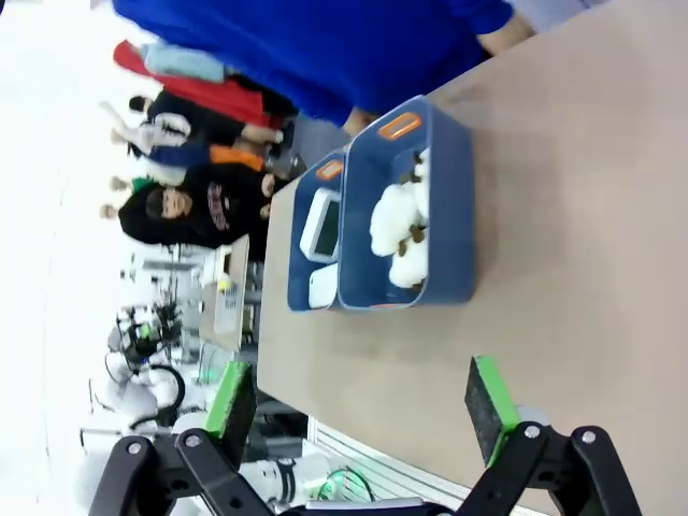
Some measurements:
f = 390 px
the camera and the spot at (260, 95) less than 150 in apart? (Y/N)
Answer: Y.
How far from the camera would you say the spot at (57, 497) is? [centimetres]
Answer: 275
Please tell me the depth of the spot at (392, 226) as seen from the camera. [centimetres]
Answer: 52
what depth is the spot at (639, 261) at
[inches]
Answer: 12
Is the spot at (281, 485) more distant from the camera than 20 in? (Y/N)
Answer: Y.
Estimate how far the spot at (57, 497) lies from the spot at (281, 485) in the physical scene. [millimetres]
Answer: 3901
